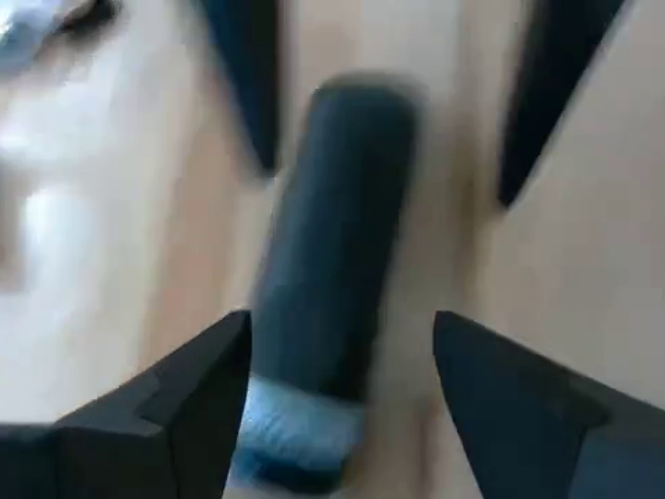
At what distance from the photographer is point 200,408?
0.218ft

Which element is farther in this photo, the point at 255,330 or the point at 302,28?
the point at 302,28

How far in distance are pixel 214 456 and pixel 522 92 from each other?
0.090m

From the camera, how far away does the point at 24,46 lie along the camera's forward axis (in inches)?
9.21

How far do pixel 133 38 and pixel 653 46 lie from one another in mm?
226

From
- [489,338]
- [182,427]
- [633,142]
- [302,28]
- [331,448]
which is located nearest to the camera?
[182,427]

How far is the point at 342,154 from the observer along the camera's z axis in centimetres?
14.8

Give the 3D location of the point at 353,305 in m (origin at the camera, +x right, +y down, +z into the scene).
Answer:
(0.006, 0.017, 0.136)

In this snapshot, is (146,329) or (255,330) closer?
(255,330)

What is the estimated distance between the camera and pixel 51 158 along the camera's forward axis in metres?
0.205

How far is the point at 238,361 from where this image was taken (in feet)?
0.293

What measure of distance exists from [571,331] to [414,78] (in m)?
0.110

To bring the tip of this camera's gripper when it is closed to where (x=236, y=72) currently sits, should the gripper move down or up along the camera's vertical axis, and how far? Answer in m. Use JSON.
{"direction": "up", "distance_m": 0.059}

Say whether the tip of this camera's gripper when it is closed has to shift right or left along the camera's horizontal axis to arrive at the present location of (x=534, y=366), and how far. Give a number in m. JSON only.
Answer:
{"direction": "right", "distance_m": 0.032}

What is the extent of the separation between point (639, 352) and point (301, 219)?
0.109 metres

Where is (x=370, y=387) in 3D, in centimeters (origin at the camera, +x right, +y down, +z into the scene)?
(1.2, 4.5, 14.8)

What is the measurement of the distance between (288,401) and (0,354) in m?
0.134

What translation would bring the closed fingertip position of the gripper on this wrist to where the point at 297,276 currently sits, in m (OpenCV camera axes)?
(-0.013, -0.012, 0.027)

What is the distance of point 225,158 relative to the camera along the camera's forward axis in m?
0.187

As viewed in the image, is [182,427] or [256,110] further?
[256,110]

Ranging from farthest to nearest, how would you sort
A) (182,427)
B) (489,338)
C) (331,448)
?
1. (331,448)
2. (489,338)
3. (182,427)

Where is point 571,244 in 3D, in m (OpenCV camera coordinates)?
(0.078, -0.002, 0.152)

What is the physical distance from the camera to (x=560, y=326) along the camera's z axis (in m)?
0.144

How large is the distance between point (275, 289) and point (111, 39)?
0.583 ft

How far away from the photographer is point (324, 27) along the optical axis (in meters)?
0.201

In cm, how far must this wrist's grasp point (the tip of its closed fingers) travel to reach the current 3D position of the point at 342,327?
2.3

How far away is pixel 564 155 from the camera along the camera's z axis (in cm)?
16.2
